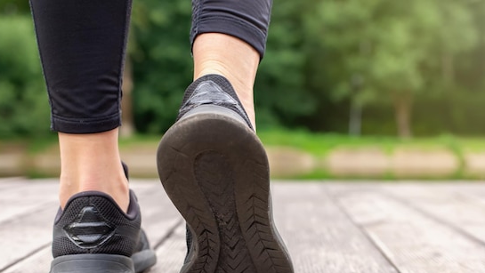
Question: Depth of the mesh shoe upper at (97, 226) from the viewer in inches? Just the number.
Answer: 32.8

Question: What is the distance between the camera and the spot at pixel (143, 253) in inches? Just the number.
Answer: 37.5

Question: Find the depth of the black sneaker at (222, 199). Answer in inches. Just the number.
Answer: 30.1

Question: In this picture, how far from the camera is the spot at pixel (74, 61) in inches? Just the number.
Answer: 32.1

Question: Estimate the camera's range to the spot at pixel (235, 228). Answer in inches. Just the number.
Answer: 30.5

